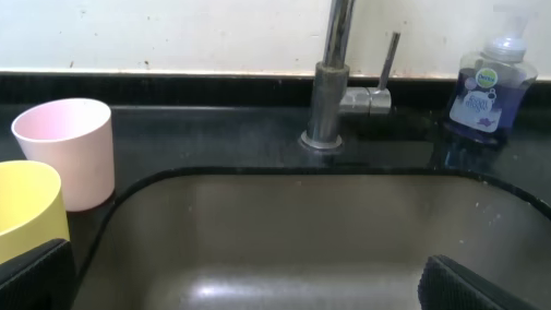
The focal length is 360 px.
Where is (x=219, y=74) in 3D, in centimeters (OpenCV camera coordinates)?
(-7.7, -11.1, 48.7)

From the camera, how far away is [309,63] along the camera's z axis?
1.643 feet

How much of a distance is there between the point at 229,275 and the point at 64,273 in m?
0.386

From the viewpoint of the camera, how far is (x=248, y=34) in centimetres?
46.9

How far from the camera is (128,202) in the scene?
346 mm

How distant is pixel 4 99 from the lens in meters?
0.462

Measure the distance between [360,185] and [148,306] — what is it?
0.279m

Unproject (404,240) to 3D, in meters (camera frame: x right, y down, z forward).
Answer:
(0.161, 0.107, 0.466)

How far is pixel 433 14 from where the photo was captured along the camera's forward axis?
19.21 inches

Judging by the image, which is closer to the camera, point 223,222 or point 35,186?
point 35,186

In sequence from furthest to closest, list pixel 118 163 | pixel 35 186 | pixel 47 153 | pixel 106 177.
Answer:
pixel 118 163 > pixel 106 177 > pixel 47 153 > pixel 35 186

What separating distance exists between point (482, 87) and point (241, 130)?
303mm

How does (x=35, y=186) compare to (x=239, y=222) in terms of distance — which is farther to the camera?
(x=239, y=222)

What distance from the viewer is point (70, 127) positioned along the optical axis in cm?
31.2

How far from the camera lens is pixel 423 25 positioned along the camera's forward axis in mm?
494

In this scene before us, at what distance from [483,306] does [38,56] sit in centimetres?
54.6

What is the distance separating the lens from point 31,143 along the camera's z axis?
26.0cm

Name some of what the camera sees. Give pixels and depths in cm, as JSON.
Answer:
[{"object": "soap bottle", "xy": [491, 84], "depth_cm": 44.9}, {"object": "pink cup", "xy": [64, 150], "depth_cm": 26.9}, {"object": "faucet", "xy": [337, 51], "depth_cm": 38.7}, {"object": "steel sink", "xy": [337, 259], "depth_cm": 47.1}]
